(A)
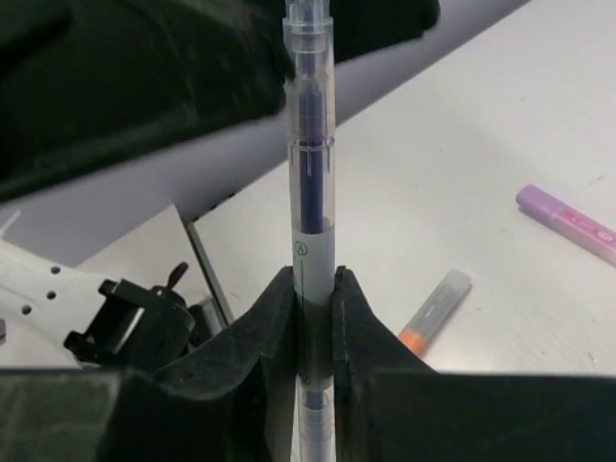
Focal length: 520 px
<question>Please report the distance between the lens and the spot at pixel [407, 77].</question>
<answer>Close to 756 millimetres.</answer>
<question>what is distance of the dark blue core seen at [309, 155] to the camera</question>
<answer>Close to 105 millimetres.</answer>
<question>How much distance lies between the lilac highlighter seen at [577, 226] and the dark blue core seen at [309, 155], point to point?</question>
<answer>406 millimetres or so.</answer>
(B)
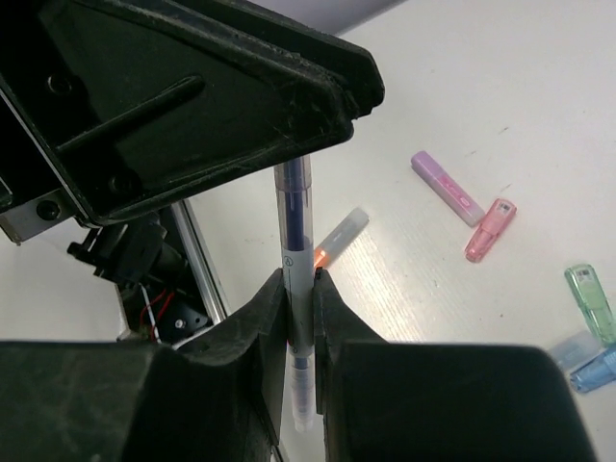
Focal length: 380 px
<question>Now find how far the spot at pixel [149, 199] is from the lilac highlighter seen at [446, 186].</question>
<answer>That's roughly 414 millimetres.</answer>
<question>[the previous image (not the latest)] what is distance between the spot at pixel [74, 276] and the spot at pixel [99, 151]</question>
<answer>357 millimetres or so.</answer>
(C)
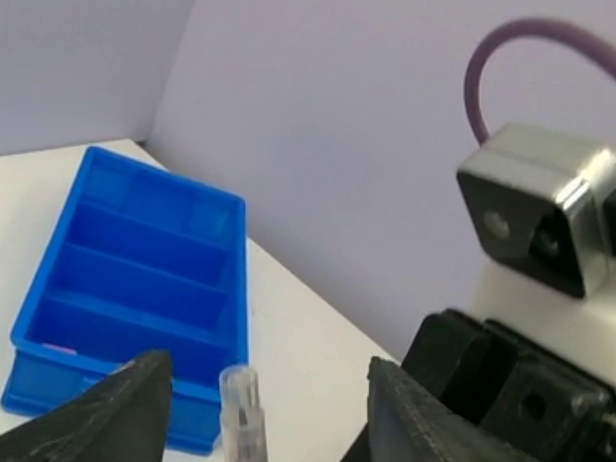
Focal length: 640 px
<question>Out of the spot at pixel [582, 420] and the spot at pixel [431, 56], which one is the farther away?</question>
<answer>Looks like the spot at pixel [431, 56].</answer>
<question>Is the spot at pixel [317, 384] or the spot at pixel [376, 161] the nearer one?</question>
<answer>The spot at pixel [317, 384].</answer>
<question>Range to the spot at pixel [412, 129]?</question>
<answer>It's 799 millimetres away.</answer>
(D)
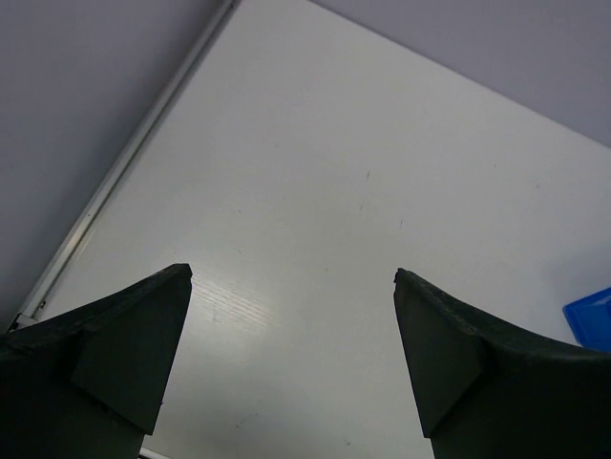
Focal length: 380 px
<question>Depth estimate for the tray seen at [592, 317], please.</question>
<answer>Its depth is about 517 millimetres.</answer>
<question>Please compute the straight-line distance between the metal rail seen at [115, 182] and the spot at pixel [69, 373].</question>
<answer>It's about 471 millimetres.</answer>
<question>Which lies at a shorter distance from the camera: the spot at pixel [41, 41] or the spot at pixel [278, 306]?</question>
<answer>The spot at pixel [41, 41] is nearer the lens.</answer>
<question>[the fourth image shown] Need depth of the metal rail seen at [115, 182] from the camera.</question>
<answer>Maybe 490 millimetres.</answer>
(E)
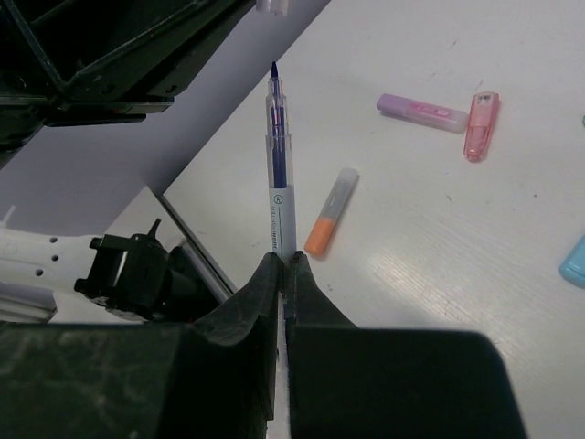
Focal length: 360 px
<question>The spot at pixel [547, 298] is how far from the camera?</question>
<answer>Depth: 294 millimetres.</answer>
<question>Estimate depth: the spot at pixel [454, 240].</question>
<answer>It's roughly 354 millimetres from the lens.</answer>
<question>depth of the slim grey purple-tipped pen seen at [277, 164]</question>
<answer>About 138 millimetres from the camera.</answer>
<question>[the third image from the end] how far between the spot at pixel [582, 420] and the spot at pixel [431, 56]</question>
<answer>My estimate is 663 millimetres.</answer>
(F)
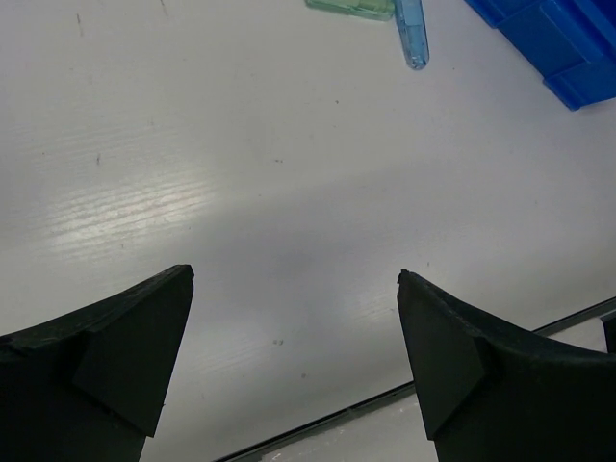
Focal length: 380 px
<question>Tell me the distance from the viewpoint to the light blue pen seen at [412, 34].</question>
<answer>Depth: 347 millimetres.</answer>
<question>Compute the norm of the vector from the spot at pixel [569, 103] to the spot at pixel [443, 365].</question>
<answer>Close to 433 millimetres.</answer>
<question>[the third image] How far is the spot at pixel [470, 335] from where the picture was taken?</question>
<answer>Maybe 188 millimetres.</answer>
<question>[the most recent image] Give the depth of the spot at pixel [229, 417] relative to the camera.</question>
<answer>It's 328 millimetres away.</answer>
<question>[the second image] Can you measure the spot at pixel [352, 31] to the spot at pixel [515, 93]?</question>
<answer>I get 281 millimetres.</answer>
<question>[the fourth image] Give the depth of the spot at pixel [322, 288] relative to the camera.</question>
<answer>It's roughly 499 millimetres from the lens.</answer>
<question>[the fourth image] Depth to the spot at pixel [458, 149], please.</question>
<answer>About 607 millimetres from the camera.</answer>
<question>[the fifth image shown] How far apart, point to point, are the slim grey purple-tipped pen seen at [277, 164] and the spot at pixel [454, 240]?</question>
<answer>274 millimetres</answer>
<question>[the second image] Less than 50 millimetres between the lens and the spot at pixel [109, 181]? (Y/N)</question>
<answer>N</answer>
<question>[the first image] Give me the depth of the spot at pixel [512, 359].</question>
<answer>405 millimetres, roughly.</answer>
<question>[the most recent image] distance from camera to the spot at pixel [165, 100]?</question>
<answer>Close to 302 millimetres.</answer>
